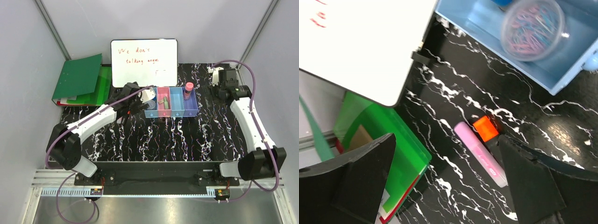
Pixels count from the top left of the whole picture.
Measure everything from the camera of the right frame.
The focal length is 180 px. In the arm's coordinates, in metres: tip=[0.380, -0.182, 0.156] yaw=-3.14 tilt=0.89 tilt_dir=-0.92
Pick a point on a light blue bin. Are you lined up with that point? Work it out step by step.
Light blue bin: at (486, 23)
Where the gripper would land, going straight down: (507, 112)
Error right in the picture ≈ -0.037 m
Error up in the picture ≈ 0.124 m
Picture right, in the arm's axes = (cos(yaw), sin(yaw)) = (cos(-3.14), sin(-3.14)) = (-1.000, -0.002)
Picture up, in the arm's axes = (-sin(yaw), cos(yaw)) = (0.002, -1.000)
Move = error right * picture right + error up * picture up = -0.037 * (-1.000, -0.002) + 0.124 * (0.002, -1.000) = (0.037, -0.124) m
New position = tip + move = (0.380, -0.182) + (0.037, -0.124) = (0.417, -0.306) m
Distance to move = sqrt(0.037^2 + (-0.124)^2) = 0.129 m
Lined up (within 0.02 m)? 0.129 >= 0.02, so no
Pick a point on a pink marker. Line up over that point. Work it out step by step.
Pink marker: at (479, 151)
Where the gripper would land, going straight down: (507, 112)
Error right in the picture ≈ -0.034 m
Error up in the picture ≈ -0.065 m
Picture right, in the arm's axes = (cos(yaw), sin(yaw)) = (cos(-3.14), sin(-3.14)) = (-1.000, -0.002)
Picture up, in the arm's axes = (-sin(yaw), cos(yaw)) = (0.002, -1.000)
Move = error right * picture right + error up * picture up = -0.034 * (-1.000, -0.002) + (-0.065) * (0.002, -1.000) = (0.034, 0.065) m
New position = tip + move = (0.380, -0.182) + (0.034, 0.065) = (0.414, -0.117) m
Distance to move = sqrt(0.034^2 + 0.065^2) = 0.073 m
Lined up to begin with (within 0.02 m)? 0.073 >= 0.02, so no
